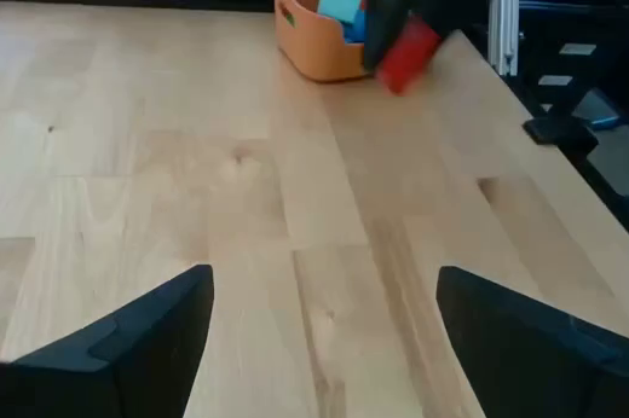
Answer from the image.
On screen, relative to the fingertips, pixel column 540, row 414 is lower.
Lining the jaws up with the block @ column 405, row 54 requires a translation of 5.2 cm right and 6.8 cm up.
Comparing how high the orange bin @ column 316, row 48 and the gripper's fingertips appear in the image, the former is higher.
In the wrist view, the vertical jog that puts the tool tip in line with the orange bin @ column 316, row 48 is 7.9 cm up.
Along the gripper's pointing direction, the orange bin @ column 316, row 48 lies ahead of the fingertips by 24.5 cm.
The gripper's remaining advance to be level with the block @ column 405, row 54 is 13.4 cm.
